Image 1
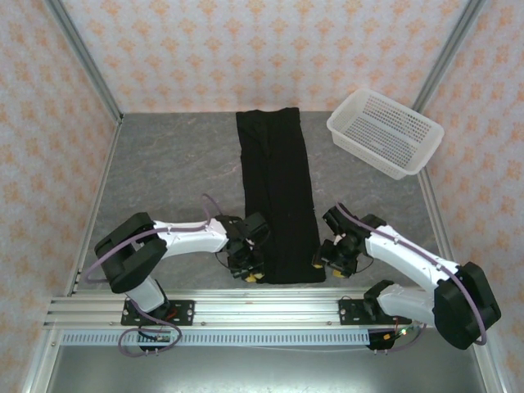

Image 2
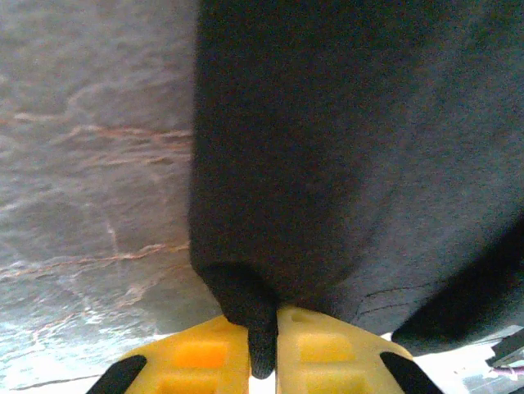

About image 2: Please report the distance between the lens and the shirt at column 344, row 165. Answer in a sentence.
Measured from the camera, the shirt at column 344, row 165 is 58 millimeters away.
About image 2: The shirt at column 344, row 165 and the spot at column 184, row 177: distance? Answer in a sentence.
Measured point to point, the shirt at column 344, row 165 and the spot at column 184, row 177 are 28 millimeters apart.
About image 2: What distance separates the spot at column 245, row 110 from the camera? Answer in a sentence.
The spot at column 245, row 110 appears at a camera distance of 47 millimeters.
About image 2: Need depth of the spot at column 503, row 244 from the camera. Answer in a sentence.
The estimated depth of the spot at column 503, row 244 from the camera is 94 millimeters.
